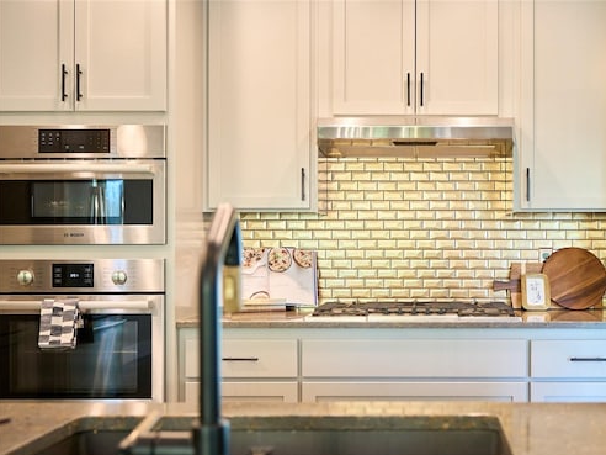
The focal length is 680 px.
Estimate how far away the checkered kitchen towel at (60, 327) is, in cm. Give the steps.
Opposite edges: (60, 299), (60, 349)
Real size ~ 19.2 cm
Size in the image = 349 - 299 = 50 px
Depth = focal length * real size / size in the image = 680 * 19.2 / 50 = 261.1 cm
